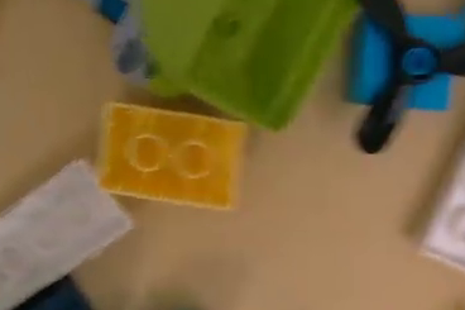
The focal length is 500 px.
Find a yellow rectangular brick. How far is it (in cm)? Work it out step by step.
Pixel: (172, 156)
Edges: (100, 146), (240, 166)
Apparent size = sqrt((240 - 100)^2 + (166 - 146)^2) = 141 px
True size ≈ 5.0 cm
Depth = focal length * true size / apparent size = 500 * 5.0 / 141 = 17.7 cm
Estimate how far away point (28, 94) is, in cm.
19.7
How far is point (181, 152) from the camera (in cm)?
17.6
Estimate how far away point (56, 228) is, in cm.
19.2
